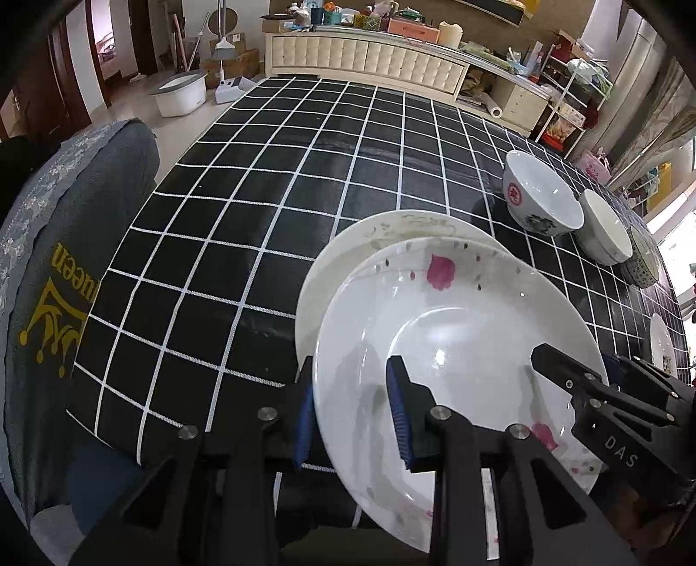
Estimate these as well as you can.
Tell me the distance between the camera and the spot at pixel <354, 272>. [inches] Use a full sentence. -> The camera is separated from the spot at pixel <354, 272> by 5.0 in.
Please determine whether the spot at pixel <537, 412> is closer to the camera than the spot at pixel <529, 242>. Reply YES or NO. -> YES
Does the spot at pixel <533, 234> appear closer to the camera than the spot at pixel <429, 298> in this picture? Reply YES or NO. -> NO
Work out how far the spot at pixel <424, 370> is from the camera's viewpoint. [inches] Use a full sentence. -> The depth of the spot at pixel <424, 370> is 5.5 in.
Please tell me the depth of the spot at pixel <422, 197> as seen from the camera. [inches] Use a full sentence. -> In camera coordinates, the spot at pixel <422, 197> has a depth of 9.4 in.
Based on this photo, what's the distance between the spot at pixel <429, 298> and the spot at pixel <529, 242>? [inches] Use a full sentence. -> Measured in 3D, the distance from the spot at pixel <429, 298> to the spot at pixel <529, 242> is 6.8 in.
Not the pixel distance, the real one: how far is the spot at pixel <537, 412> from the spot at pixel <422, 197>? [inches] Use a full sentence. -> Between the spot at pixel <537, 412> and the spot at pixel <422, 197>, the distance is 8.2 in.
